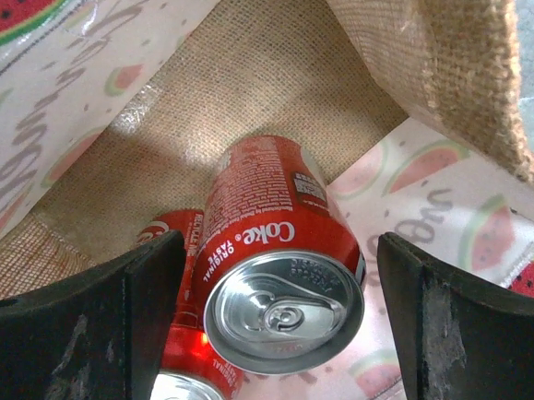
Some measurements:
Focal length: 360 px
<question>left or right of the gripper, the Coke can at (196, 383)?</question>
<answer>Left.</answer>
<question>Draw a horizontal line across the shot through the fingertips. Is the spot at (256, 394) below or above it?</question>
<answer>Below.</answer>
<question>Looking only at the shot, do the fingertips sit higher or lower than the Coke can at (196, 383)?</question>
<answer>Higher.</answer>
